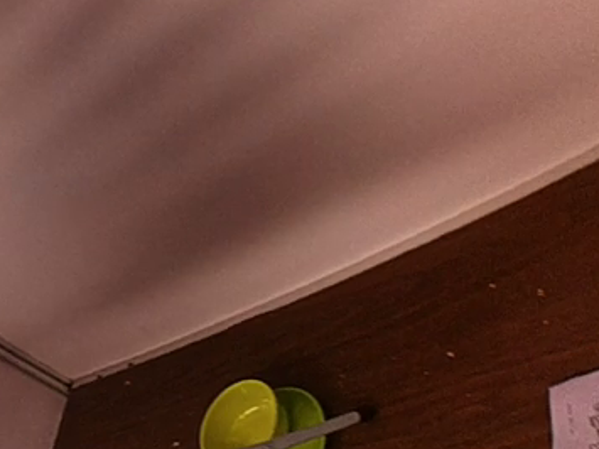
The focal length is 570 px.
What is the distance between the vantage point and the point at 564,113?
58.7 cm

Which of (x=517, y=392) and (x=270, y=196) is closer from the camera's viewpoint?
(x=517, y=392)

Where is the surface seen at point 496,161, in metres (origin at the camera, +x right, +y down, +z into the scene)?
(0.231, -0.072, 0.640)

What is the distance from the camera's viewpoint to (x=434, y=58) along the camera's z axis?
55.3cm

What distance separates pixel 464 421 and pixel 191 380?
1.460 feet

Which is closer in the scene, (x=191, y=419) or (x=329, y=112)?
(x=329, y=112)

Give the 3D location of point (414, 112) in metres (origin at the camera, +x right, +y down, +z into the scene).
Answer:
(0.124, -0.119, 0.601)

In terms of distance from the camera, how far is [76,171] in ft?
2.232

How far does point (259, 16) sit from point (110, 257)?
0.435 m

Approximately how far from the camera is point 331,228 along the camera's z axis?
732mm

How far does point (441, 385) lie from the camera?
56.0 centimetres

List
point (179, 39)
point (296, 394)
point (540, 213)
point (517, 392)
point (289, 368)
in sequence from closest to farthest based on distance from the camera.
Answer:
point (517, 392)
point (179, 39)
point (540, 213)
point (296, 394)
point (289, 368)

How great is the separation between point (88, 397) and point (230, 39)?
73.3cm

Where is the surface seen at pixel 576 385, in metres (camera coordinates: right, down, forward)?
(0.251, 0.142, 0.462)

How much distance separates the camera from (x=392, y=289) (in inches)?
27.03

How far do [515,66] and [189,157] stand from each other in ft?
1.245

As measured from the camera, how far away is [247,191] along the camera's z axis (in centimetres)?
69.4

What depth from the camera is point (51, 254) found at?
80.0 cm

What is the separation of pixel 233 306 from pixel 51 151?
0.360 m

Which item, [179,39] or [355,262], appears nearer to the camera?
[179,39]

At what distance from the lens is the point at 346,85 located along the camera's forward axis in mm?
583

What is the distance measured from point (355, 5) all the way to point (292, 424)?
1.515ft

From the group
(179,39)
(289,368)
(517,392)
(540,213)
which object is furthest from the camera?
(289,368)
